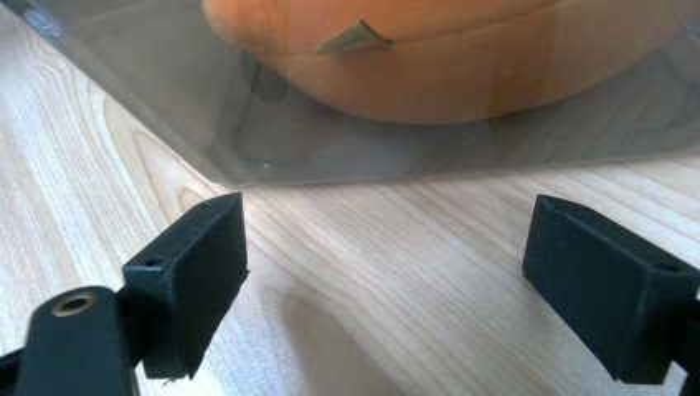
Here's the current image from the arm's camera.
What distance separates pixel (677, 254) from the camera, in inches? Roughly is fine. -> 4 inches
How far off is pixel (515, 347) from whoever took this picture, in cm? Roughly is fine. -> 9 centimeters
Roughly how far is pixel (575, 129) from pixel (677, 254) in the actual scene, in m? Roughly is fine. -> 0.05 meters
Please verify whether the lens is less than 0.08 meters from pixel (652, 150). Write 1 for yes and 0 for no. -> 0
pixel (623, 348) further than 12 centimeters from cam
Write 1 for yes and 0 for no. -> 0
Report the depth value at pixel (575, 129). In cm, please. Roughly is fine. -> 12 centimeters
